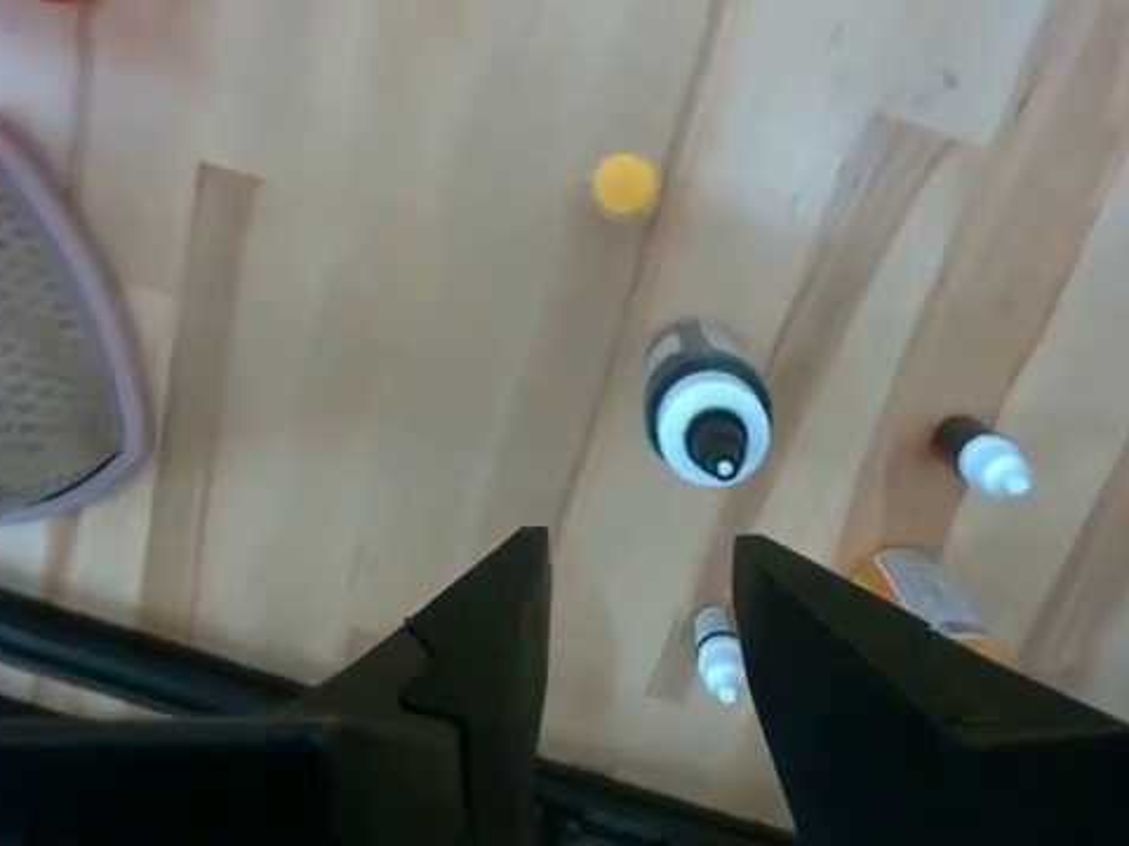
width (the white-capped small bottle at (x=986, y=457)): 2 centimeters
the white-capped small bottle at (x=986, y=457) camera distance: 24 centimeters
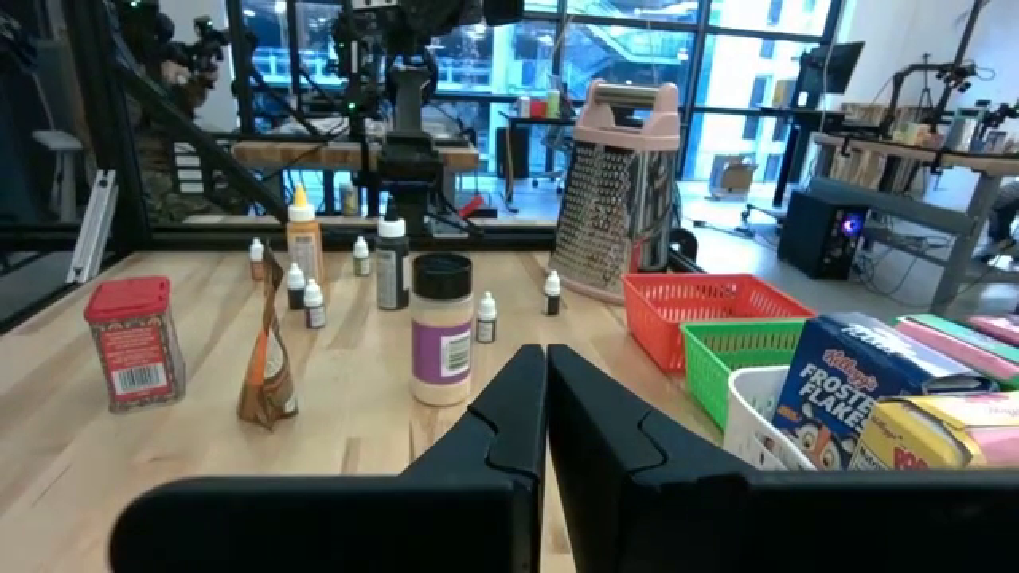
the red box at (x=129, y=317) camera distance: 35 centimeters
